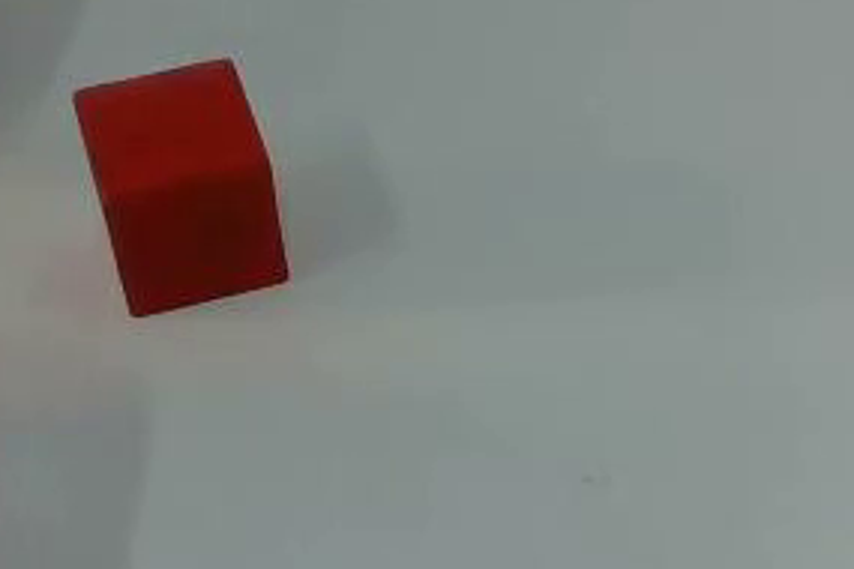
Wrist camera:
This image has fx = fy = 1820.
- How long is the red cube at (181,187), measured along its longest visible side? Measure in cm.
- 6.8 cm
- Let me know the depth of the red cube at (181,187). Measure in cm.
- 51.2 cm
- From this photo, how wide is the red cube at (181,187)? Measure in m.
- 0.048 m
